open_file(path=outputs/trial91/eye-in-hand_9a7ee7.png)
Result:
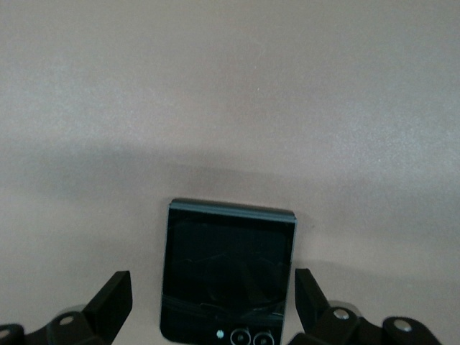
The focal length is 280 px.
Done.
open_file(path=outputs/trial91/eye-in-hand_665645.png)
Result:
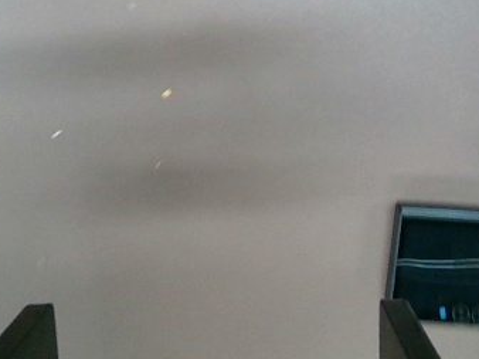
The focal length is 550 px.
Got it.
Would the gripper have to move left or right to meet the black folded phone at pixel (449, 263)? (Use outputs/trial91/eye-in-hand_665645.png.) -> Right
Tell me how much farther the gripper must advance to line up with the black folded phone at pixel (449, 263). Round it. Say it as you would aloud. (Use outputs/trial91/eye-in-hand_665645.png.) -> Twenty centimetres
